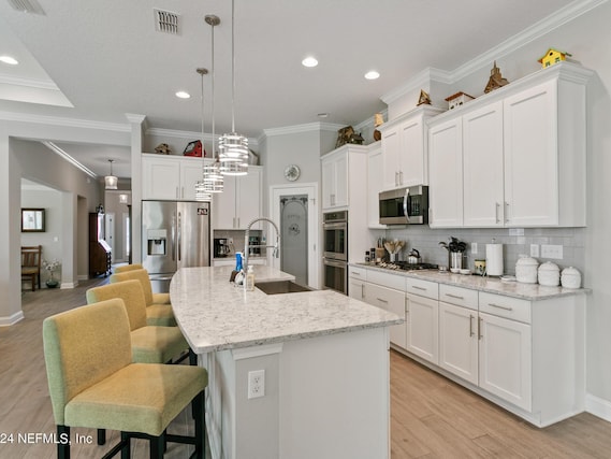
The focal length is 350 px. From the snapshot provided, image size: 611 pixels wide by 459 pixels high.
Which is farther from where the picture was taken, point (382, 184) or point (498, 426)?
point (382, 184)

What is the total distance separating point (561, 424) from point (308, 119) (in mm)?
4491

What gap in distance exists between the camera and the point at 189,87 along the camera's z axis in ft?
13.4

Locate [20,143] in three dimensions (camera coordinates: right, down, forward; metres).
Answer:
(-4.29, -1.30, 5.42)

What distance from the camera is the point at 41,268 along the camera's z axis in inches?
328

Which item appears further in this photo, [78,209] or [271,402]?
[78,209]

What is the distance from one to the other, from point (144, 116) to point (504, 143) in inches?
182

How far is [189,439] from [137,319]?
0.95 meters

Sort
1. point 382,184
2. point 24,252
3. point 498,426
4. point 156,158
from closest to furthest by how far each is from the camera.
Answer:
point 498,426
point 382,184
point 156,158
point 24,252

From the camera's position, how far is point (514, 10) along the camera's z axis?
2624 millimetres

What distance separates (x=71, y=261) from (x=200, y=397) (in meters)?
8.04

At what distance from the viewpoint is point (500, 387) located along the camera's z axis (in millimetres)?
2454

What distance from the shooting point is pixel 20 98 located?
4480 millimetres

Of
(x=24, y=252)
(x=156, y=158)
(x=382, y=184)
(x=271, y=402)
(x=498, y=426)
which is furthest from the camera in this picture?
(x=24, y=252)

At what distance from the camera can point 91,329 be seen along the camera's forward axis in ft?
5.42

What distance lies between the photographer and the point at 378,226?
4.57 metres

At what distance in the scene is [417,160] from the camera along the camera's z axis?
3641 millimetres

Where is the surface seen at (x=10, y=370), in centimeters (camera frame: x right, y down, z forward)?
(-284, 135, 346)

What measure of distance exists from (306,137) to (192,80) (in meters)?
2.08

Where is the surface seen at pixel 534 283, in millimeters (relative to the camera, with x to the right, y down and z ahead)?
(1818, 426, 2701)

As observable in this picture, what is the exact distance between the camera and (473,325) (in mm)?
2677

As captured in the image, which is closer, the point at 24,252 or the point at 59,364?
the point at 59,364

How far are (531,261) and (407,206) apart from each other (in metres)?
1.34
